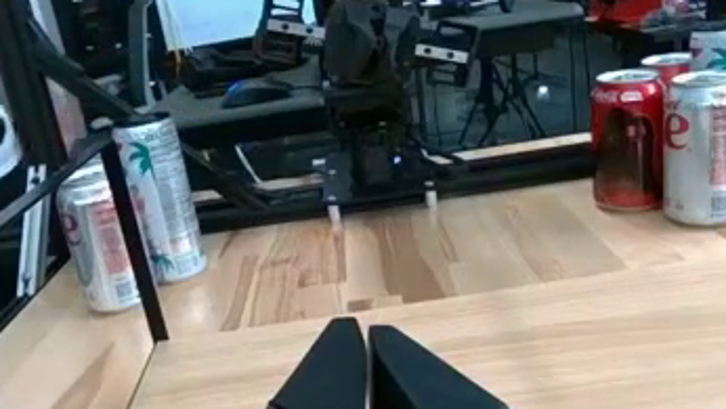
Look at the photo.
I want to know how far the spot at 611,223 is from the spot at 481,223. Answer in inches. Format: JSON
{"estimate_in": 4.7}

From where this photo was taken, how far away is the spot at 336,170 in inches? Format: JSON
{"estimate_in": 32.5}

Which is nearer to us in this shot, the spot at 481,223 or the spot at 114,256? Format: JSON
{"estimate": "spot at 114,256"}

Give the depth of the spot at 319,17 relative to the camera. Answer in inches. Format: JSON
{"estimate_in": 25.5}

